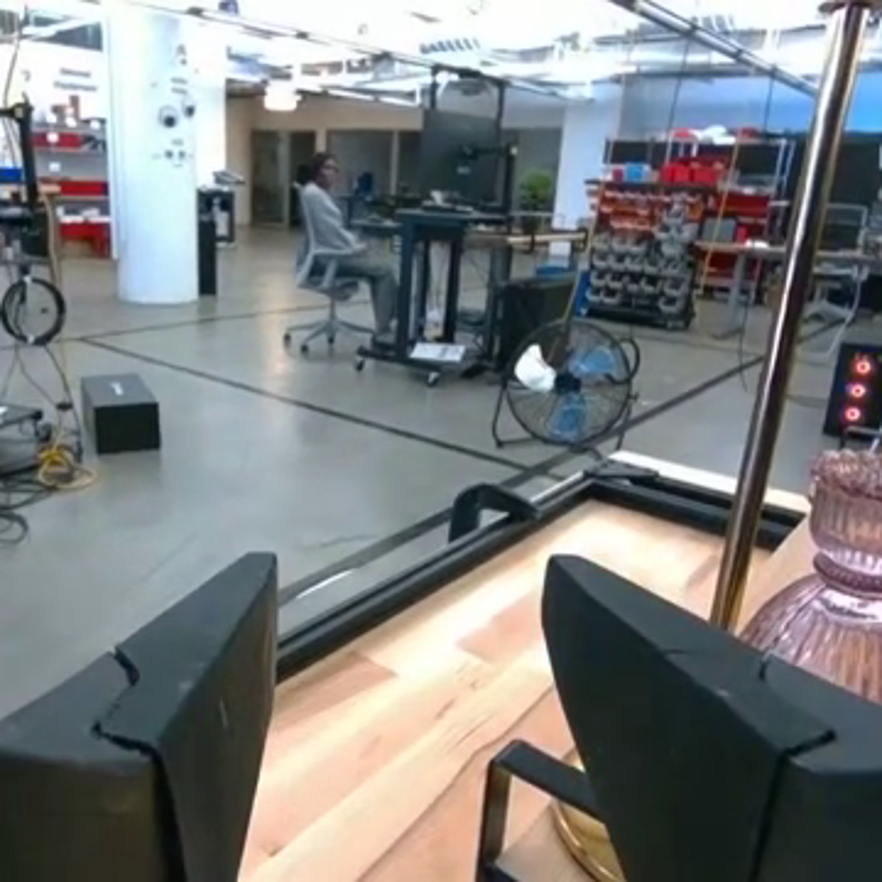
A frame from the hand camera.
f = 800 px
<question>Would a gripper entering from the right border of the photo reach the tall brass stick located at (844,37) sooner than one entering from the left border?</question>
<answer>Yes.</answer>
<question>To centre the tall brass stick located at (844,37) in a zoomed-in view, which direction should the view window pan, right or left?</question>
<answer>Right.</answer>
